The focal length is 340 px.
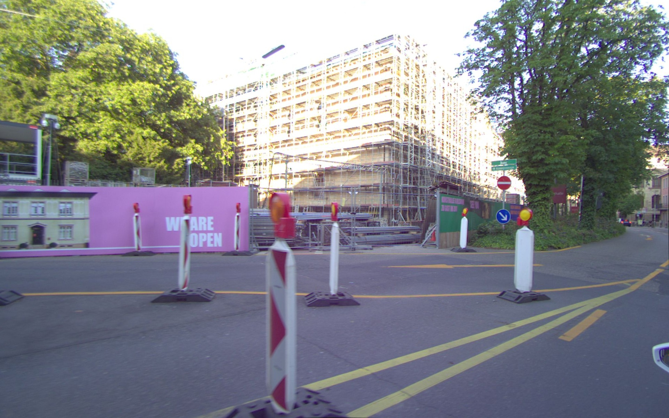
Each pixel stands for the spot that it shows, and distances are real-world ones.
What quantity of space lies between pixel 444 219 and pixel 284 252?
271 inches

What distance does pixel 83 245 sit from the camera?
1017cm

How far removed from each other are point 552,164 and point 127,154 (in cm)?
3220

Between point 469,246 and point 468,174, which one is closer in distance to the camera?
point 469,246

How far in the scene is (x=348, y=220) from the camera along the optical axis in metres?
14.4

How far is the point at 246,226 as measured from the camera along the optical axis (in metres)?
10.7

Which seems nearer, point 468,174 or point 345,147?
point 345,147

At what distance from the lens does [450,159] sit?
4555 cm

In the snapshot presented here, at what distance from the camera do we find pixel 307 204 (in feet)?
132

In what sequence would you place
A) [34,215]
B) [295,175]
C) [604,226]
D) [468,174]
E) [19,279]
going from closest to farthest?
1. [19,279]
2. [34,215]
3. [604,226]
4. [295,175]
5. [468,174]

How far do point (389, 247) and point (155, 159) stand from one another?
28.7 meters

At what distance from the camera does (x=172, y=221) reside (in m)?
10.7

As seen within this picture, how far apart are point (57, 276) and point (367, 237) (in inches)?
378

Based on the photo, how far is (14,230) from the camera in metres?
9.74

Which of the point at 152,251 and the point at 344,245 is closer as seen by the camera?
the point at 152,251

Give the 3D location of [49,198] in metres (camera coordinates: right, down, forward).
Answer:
(-8.36, -0.36, 9.99)

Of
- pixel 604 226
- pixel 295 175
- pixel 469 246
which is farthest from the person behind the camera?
pixel 295 175

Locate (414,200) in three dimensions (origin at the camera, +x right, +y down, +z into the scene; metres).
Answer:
(9.30, -1.27, 41.00)

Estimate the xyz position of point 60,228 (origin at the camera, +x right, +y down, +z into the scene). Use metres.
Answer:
(-8.11, 0.48, 10.04)

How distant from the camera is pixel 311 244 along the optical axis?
1341 cm

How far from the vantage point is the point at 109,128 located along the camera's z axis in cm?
2893

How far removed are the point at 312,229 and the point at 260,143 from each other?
3725 cm

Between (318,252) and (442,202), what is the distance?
590 centimetres
